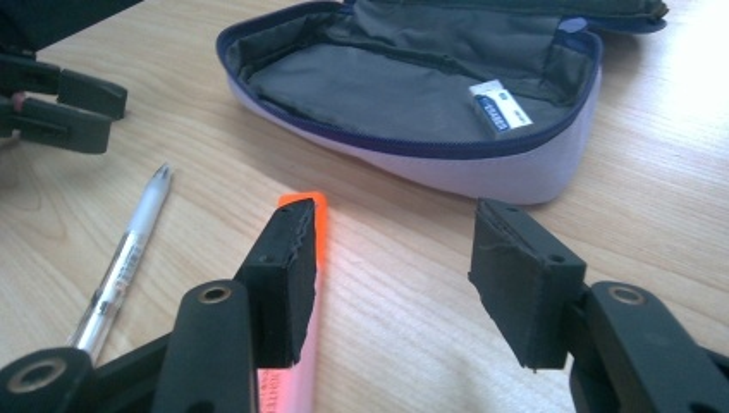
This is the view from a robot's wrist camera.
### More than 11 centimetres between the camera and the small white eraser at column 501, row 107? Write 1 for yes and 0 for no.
1

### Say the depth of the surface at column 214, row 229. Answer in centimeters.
Estimated at 19.3 centimetres.

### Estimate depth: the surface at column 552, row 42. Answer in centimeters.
About 20.9 centimetres.

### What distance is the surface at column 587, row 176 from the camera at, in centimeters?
About 18.1 centimetres from the camera.

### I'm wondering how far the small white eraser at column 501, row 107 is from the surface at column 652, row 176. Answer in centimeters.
They're about 7.8 centimetres apart.

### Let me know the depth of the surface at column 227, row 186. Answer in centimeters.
The camera is 21.3 centimetres from the surface at column 227, row 186.

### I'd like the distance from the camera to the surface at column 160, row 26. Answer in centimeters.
Maybe 38.9 centimetres.

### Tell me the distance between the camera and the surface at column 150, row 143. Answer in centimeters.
I'd estimate 25.2 centimetres.

